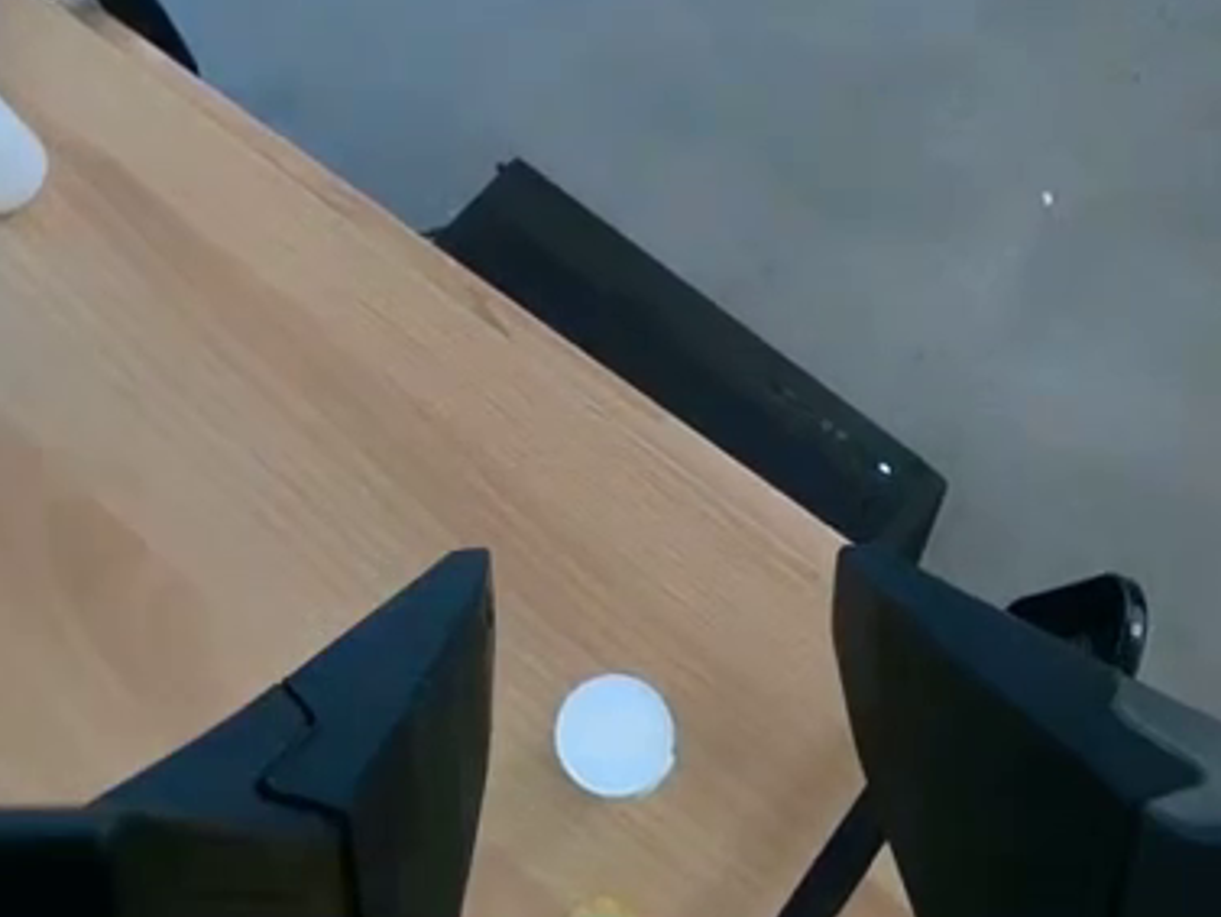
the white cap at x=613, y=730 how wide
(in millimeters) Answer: 26mm
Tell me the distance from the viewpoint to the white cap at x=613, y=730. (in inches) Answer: 9.1in
